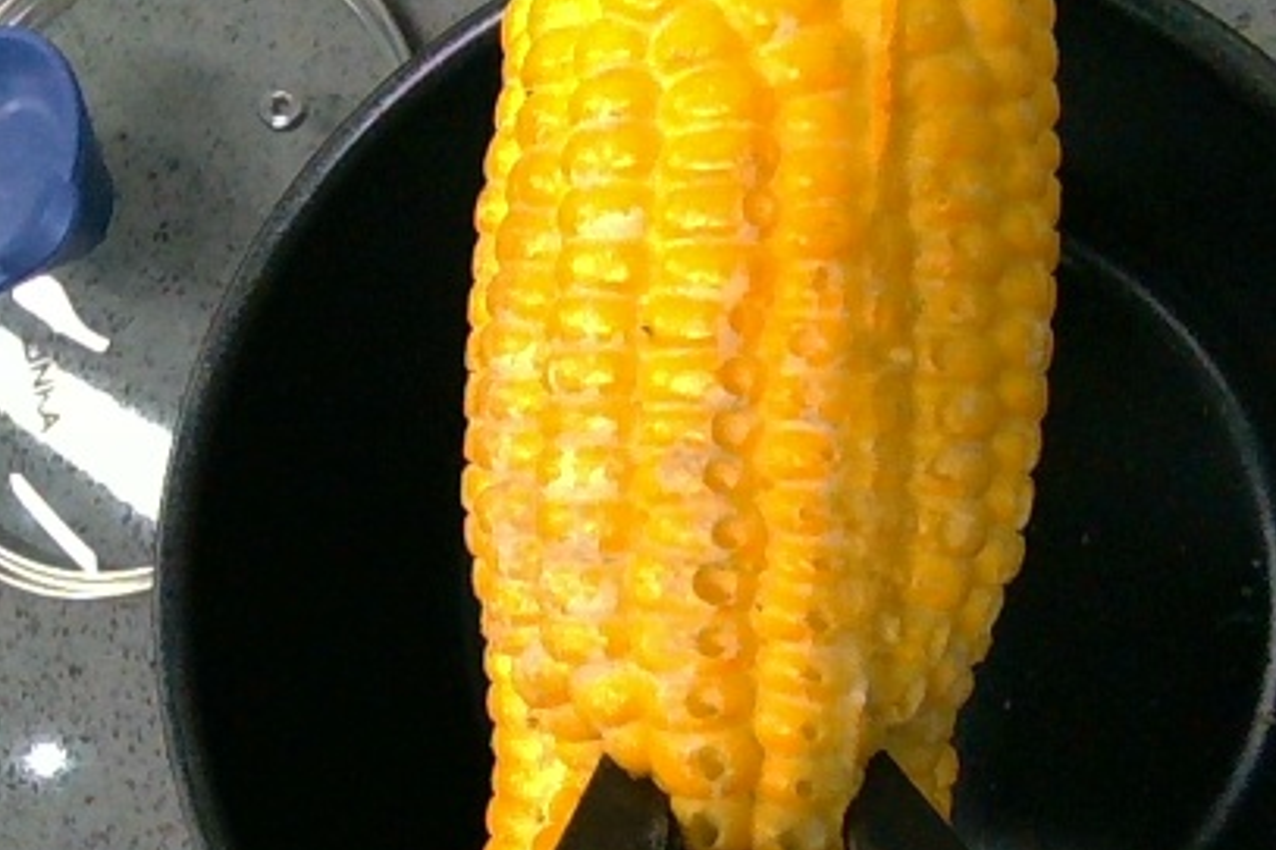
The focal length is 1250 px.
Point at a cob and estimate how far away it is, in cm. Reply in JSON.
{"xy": [769, 249], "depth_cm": 8.7}
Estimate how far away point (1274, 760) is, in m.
0.192
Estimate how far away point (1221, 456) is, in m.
0.202
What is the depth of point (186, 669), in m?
0.176
